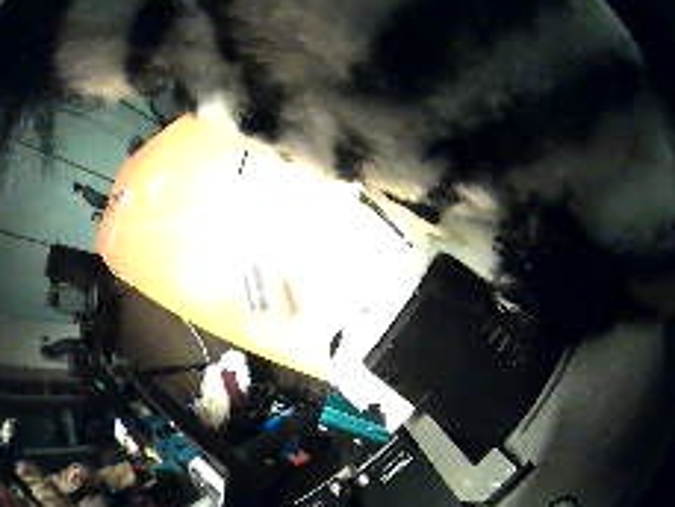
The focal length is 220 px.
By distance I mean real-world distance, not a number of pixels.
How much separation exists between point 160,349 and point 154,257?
1.67m

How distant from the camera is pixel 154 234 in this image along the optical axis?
1.00 meters

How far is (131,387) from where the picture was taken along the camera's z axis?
2.112ft

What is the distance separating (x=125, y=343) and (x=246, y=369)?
2.85 meters

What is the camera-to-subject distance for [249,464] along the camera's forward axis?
0.47 metres

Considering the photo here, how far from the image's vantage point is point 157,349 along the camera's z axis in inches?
72.67

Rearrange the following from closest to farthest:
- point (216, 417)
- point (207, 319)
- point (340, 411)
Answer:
1. point (340, 411)
2. point (207, 319)
3. point (216, 417)

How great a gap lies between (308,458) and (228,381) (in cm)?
60.8

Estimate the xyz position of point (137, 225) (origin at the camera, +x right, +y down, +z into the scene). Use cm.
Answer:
(-135.9, -22.5, 115.0)

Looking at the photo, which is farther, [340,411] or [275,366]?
[275,366]

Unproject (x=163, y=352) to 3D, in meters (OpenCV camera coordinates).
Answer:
(-1.853, 1.061, 1.801)

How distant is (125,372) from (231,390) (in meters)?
0.59

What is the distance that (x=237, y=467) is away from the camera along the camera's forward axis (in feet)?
1.41

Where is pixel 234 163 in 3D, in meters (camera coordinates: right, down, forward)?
(-0.432, -0.399, 0.865)

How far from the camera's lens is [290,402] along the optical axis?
0.97m

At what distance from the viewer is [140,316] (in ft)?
6.98

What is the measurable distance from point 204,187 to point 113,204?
1.85m

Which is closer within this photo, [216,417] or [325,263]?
[325,263]

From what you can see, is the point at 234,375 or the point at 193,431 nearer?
the point at 193,431

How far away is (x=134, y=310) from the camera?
2.22 meters

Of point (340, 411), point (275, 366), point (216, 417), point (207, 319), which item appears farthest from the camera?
point (275, 366)

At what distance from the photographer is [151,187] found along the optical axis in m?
1.20
